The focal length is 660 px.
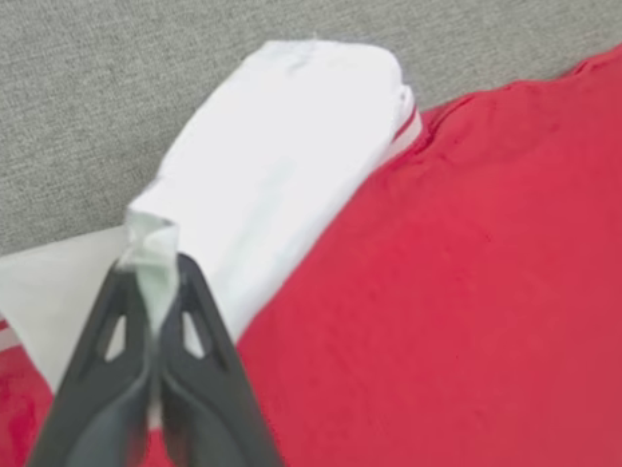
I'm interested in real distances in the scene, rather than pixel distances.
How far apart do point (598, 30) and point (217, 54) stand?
171mm

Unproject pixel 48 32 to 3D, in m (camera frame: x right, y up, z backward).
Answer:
(-0.083, 0.066, -0.199)

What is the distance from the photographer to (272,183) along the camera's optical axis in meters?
0.141

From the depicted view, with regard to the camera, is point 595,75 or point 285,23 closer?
point 285,23

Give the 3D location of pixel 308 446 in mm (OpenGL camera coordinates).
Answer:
(-1, -63, -201)

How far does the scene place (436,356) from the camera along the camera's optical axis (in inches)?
8.97

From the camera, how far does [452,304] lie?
236 mm

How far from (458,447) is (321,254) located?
74mm

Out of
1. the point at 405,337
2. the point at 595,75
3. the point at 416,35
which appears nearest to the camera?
the point at 405,337

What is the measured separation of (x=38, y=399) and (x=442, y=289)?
136mm

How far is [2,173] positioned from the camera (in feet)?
0.589

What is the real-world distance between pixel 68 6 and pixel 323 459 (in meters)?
0.165

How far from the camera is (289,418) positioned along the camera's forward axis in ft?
0.655

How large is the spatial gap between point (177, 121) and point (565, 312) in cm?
15.1

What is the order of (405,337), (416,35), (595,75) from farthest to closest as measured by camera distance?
(595,75), (416,35), (405,337)

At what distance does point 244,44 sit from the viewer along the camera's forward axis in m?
0.229

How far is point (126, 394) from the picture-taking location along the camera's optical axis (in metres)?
0.076

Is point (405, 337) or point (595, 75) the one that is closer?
point (405, 337)

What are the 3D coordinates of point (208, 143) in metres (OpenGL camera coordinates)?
(-0.022, 0.019, -0.140)

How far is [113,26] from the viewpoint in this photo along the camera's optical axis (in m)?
0.209

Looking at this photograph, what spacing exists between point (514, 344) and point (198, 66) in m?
0.141

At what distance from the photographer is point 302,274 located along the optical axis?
214 millimetres
